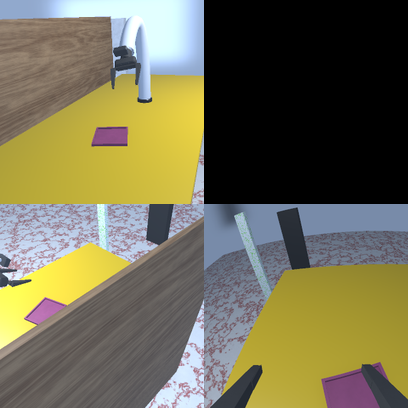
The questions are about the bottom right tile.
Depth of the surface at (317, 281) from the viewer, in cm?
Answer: I'd say 66.5 cm.
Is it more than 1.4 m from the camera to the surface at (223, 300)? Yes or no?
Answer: Yes
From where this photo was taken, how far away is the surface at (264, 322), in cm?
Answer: 53.2 cm or so.
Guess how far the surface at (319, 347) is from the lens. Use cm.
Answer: Roughly 40.9 cm.
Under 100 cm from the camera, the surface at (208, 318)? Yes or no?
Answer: No
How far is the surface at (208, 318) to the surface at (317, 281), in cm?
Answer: My estimate is 213.0 cm.
